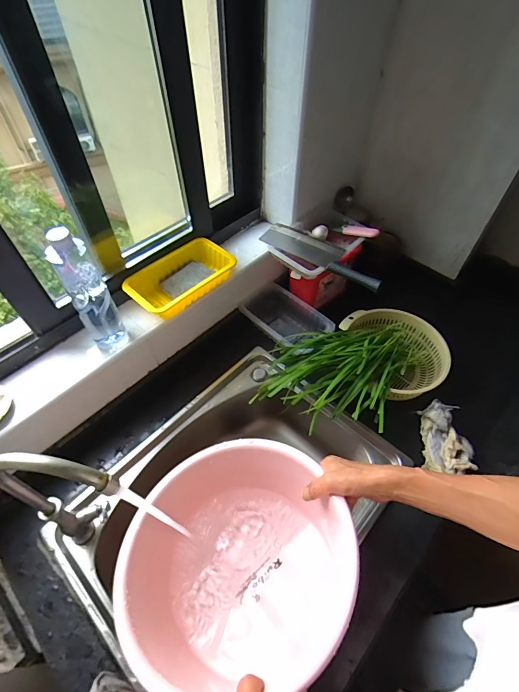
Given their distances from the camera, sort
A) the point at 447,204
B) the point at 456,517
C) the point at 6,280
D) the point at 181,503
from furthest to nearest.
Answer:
the point at 447,204
the point at 181,503
the point at 6,280
the point at 456,517

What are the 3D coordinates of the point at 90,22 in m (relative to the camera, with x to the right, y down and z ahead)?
(-0.657, -1.259, 1.369)

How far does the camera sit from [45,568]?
1.934 feet

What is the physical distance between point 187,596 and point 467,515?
0.454 metres

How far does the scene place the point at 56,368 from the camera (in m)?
0.642

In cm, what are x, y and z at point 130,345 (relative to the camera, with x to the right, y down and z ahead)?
(-24.5, -0.2, 67.7)

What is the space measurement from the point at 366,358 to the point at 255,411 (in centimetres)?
32.8

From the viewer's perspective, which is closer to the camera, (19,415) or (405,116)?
(19,415)

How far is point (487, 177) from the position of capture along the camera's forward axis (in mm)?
751

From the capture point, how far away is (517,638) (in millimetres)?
311

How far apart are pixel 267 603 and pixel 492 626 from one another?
1.089 feet

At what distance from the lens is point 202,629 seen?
558mm

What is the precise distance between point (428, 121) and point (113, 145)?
1.578m

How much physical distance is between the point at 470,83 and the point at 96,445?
1158 millimetres

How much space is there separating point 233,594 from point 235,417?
38.6cm

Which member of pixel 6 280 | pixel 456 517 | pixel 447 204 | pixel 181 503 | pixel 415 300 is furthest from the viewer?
pixel 415 300

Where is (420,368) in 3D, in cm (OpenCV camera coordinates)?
(36.3, 5.0, 81.2)

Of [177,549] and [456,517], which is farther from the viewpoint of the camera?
[177,549]

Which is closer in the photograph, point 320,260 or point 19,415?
point 19,415

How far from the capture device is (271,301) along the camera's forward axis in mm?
895

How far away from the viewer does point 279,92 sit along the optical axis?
66.5 centimetres

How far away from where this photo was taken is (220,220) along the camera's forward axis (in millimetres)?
887

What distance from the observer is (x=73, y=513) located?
1.956 feet
